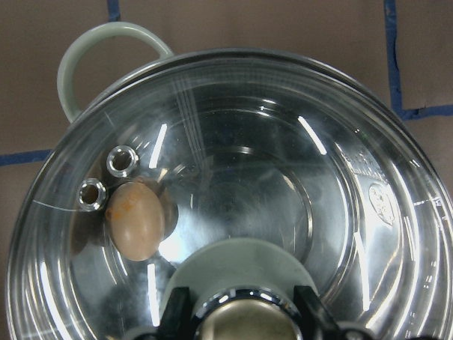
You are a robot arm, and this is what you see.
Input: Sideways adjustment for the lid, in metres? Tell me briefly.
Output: 0.082 metres right, roughly.
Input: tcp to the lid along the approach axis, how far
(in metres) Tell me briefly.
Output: 0.117 metres in the pointing direction.
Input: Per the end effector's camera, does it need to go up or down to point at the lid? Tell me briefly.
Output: Should be up.
